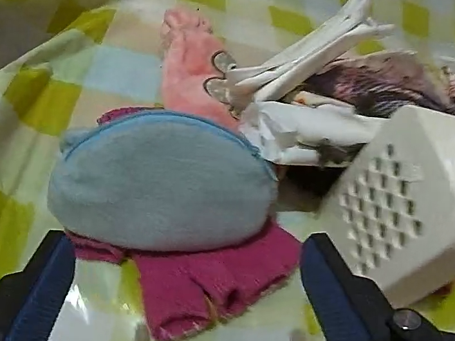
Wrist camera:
### How long is the pale blue oval zip pouch at its longest point (centimetres)?
approx. 11.9 cm

### which of the white perforated plastic box and the magenta knit cloth at (237, 275) does the camera see from farther away
the magenta knit cloth

